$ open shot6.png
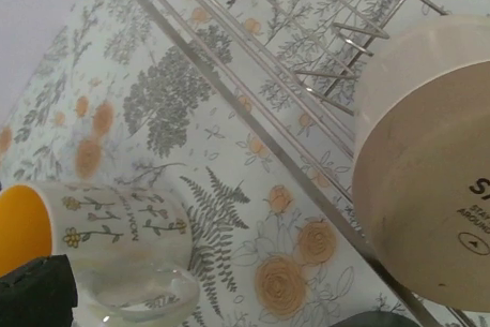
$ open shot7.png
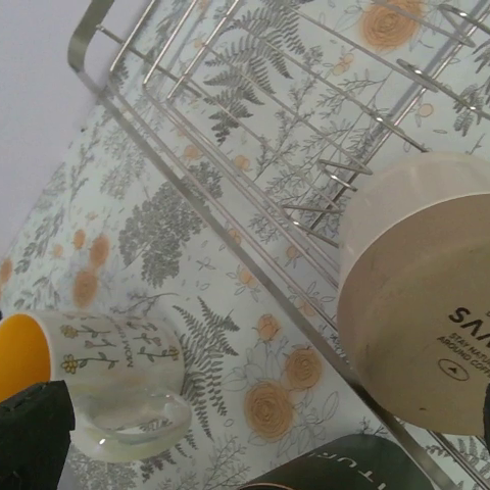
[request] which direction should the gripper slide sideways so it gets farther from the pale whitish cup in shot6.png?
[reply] Left
